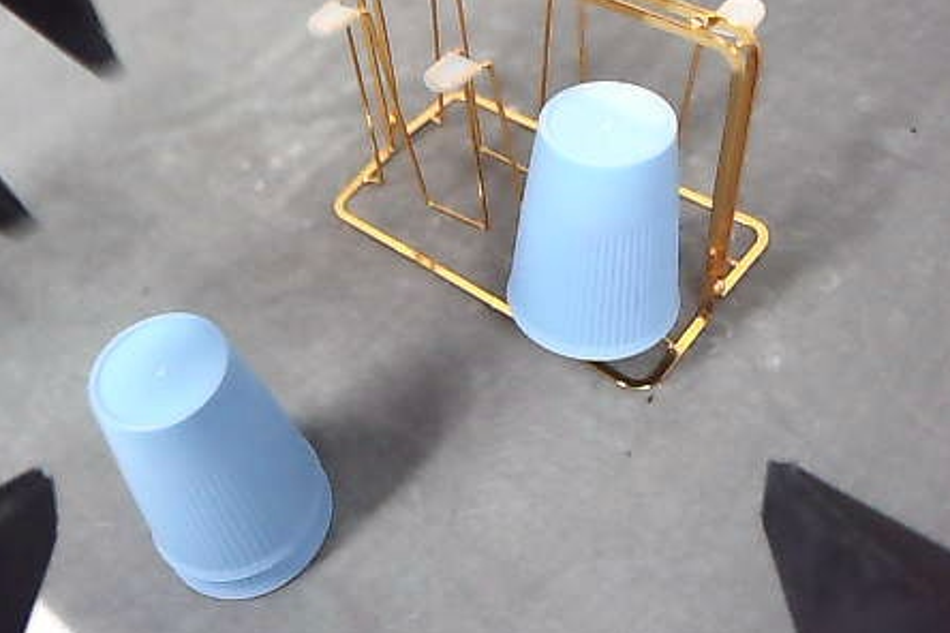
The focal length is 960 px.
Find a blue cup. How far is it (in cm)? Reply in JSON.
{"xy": [227, 484], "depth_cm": 38.8}
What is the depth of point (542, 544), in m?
0.439
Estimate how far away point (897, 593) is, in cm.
9.3
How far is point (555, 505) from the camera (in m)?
0.450
